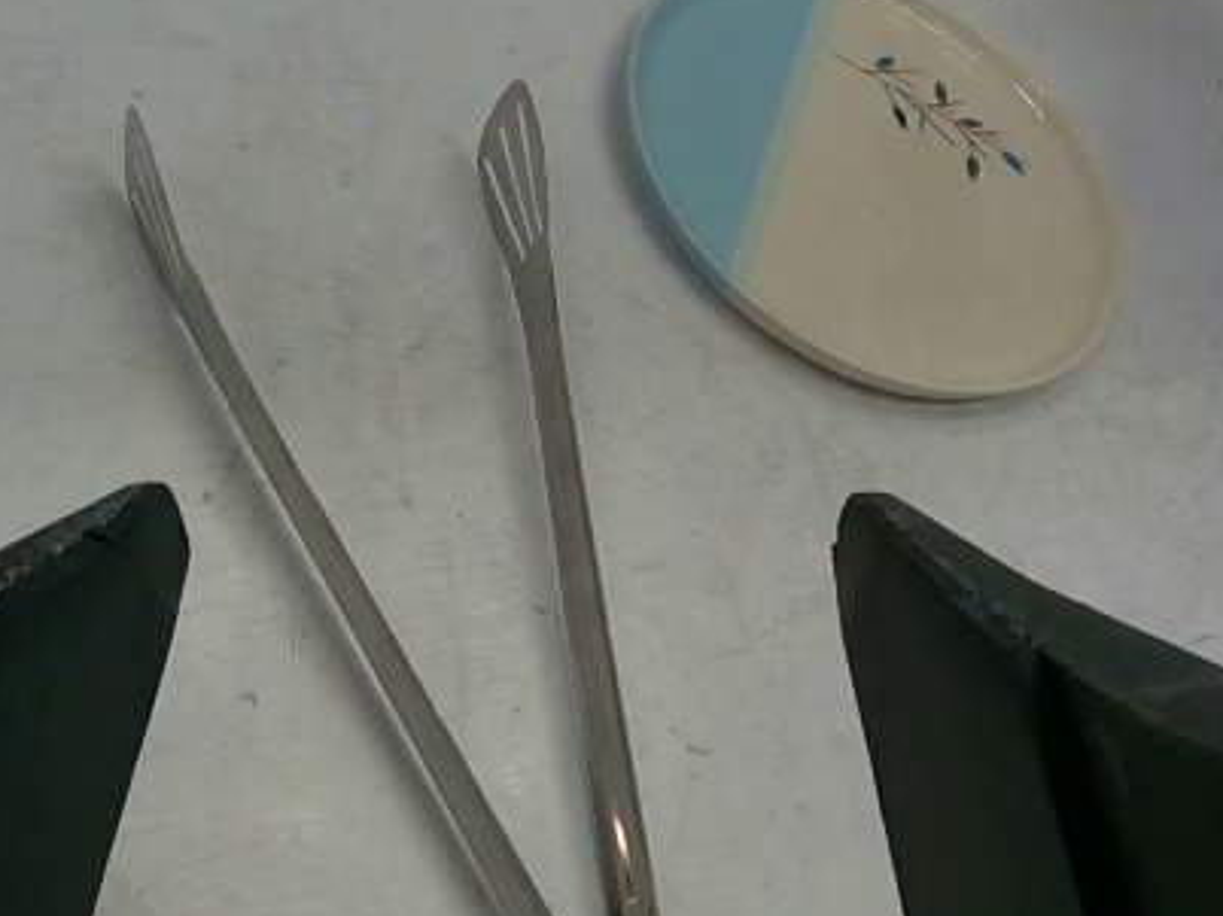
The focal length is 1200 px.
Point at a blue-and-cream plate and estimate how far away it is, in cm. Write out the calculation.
Location: (868, 181)
Endpoints: (651, 8), (1087, 350)
Apparent size = sqrt((1087 - 651)**2 + (350 - 8)**2) = 554 px
True size ~ 20.7 cm
Depth = focal length * true size / apparent size = 1200 * 20.7 / 554 = 44.8 cm
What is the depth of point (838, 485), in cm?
38.4
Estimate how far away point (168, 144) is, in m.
0.369
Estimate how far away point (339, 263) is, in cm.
36.7
